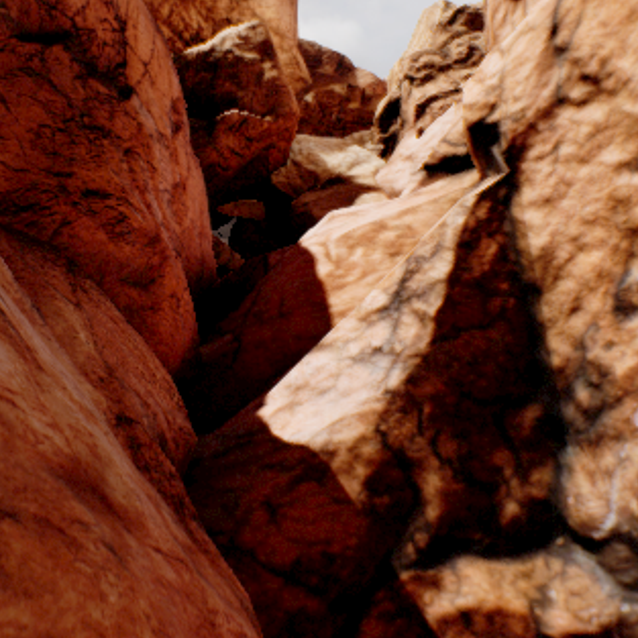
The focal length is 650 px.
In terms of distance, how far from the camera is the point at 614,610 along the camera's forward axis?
487 inches

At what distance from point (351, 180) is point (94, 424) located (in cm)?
3707

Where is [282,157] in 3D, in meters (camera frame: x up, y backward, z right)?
(11.63, -45.82, -2.75)

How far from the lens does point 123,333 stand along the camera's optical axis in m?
12.7

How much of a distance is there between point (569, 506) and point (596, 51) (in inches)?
332

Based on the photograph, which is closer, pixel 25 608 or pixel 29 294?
pixel 25 608

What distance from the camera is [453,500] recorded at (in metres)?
13.1

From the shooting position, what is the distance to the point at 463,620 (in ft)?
39.5

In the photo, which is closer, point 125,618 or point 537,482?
point 125,618

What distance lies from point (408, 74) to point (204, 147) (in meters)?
16.4

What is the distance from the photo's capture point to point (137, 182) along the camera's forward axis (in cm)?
1707

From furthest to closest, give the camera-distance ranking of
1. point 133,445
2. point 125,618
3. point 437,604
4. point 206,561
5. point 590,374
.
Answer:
point 590,374 > point 437,604 > point 133,445 > point 206,561 > point 125,618

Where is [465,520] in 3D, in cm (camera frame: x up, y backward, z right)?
(-337, -1295, 237)

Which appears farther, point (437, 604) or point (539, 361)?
point (539, 361)

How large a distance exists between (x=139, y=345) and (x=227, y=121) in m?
27.6

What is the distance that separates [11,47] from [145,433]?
12.4 m

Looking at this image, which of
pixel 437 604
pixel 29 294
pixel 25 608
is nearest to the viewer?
pixel 25 608

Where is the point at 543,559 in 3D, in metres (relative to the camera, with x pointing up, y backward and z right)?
(-3.83, -12.73, 3.53)

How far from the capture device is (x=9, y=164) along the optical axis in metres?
13.1

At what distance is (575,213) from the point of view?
44.0 ft

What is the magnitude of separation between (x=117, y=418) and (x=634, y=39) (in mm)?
11221

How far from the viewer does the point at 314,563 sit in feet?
38.2

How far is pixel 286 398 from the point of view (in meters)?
14.8
